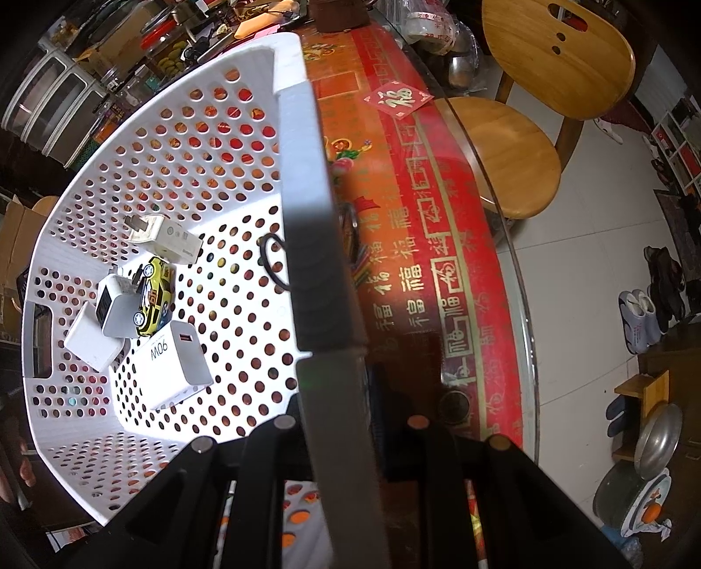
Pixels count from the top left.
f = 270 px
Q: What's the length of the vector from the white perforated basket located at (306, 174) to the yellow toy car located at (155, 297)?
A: 19.0 centimetres
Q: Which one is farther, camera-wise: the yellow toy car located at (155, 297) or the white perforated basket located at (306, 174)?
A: The yellow toy car
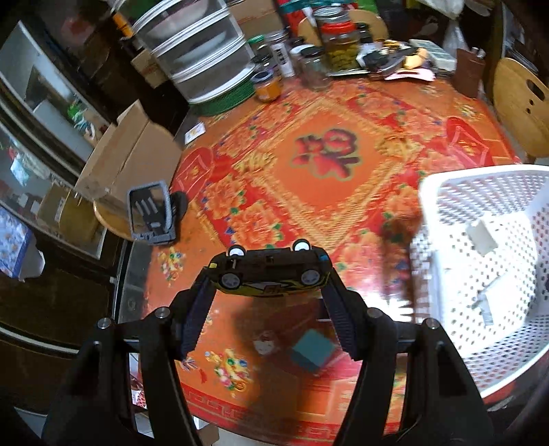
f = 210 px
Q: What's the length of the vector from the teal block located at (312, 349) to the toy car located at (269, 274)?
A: 17.7 centimetres
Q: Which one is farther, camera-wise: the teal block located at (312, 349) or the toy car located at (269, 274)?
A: The teal block
